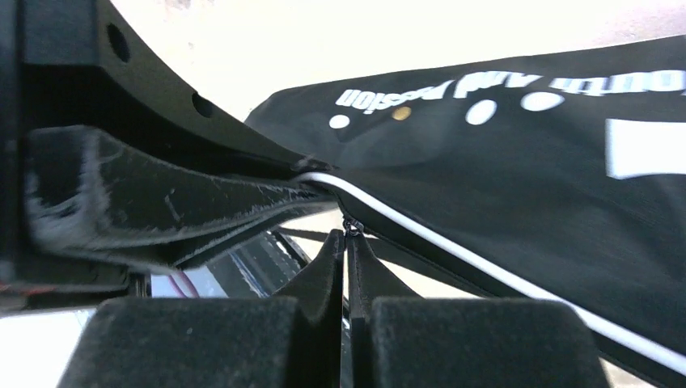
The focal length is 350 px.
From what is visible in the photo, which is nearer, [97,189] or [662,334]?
[97,189]

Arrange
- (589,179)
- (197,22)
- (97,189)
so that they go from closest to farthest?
(97,189) < (589,179) < (197,22)

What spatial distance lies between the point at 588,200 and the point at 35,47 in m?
0.141

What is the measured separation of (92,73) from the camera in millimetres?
68

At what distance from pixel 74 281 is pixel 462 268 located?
101 millimetres

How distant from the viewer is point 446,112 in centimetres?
14.8

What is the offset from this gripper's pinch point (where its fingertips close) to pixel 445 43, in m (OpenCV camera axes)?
(0.063, -0.116, 0.074)

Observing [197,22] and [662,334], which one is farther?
[197,22]

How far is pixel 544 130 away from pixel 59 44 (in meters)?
0.136

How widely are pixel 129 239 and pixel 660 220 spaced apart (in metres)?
0.138

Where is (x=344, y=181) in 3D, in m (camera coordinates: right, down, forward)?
(-0.002, -0.007, 0.137)

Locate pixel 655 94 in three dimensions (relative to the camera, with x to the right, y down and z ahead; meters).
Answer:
(0.102, -0.035, 0.116)

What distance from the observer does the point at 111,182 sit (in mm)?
67

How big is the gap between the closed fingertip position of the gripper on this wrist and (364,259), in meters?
0.045

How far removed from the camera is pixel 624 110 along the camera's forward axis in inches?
4.57

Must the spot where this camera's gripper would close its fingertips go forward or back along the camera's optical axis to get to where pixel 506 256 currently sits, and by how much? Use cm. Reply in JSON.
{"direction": "back", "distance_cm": 4.4}

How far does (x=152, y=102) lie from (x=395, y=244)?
85 mm

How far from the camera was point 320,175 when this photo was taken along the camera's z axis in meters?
0.143

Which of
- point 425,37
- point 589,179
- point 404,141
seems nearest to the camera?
point 589,179

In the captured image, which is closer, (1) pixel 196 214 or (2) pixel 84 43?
(2) pixel 84 43

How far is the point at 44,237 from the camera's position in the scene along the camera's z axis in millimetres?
60

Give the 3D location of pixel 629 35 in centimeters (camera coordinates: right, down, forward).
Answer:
(13.9, -8.2, 17.2)

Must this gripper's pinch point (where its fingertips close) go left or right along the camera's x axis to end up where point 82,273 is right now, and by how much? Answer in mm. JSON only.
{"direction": "left", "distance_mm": 60}

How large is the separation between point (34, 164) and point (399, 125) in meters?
0.126

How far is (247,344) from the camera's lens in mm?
31

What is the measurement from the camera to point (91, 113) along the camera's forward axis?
0.077 m

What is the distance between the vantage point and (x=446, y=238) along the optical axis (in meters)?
0.113
